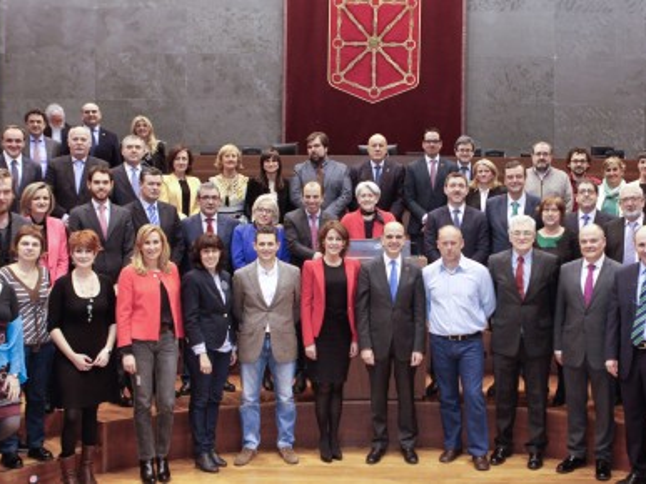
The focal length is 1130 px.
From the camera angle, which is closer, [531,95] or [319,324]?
[319,324]

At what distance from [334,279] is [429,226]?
0.91 m

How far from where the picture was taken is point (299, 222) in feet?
23.7

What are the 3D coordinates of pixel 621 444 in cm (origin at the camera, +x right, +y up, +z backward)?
(174, -118, -649)

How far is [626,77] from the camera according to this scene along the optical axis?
470 inches

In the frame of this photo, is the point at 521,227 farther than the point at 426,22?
No

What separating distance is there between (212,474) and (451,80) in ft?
21.6

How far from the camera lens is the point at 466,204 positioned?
24.4 feet

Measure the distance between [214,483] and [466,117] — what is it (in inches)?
262

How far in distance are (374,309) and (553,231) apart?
3.90 ft

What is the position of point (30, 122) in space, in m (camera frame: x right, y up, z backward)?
(-2.05, 0.84, -8.04)

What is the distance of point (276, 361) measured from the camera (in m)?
6.61

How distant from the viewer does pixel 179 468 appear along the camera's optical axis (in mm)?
6641

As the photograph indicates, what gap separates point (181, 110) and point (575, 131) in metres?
4.21

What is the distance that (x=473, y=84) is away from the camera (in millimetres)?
12014

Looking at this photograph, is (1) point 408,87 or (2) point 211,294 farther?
(1) point 408,87

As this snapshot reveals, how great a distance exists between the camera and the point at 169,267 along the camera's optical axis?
6257mm

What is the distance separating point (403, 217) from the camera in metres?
9.08

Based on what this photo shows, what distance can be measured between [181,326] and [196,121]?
5975 mm

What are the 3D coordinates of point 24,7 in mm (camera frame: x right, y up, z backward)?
(-3110, 2446, -11947)

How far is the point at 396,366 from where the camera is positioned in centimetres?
673
